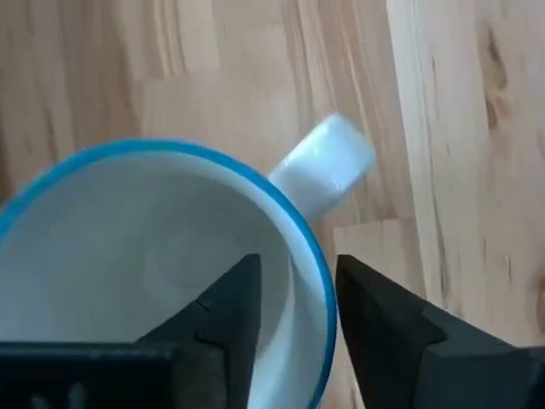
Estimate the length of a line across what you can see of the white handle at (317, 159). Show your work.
Physical size ≈ 1.8 cm
Opposite edges: (300, 142), (348, 190)
Size in pixels = √((348 − 300)² + (190 − 142)²) = 68 px
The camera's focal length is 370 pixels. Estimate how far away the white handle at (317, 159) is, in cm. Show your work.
Distance = focal length × physical size ÷ size in pixels = 370 × 1.8 ÷ 68 = 9.8 cm
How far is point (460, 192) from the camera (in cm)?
19.0
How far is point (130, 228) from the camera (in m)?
0.118
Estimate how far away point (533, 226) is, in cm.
19.1
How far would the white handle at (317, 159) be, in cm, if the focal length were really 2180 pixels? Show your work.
Distance = focal length × physical size ÷ size in pixels = 2180 × 1.8 ÷ 68 = 57.7 cm
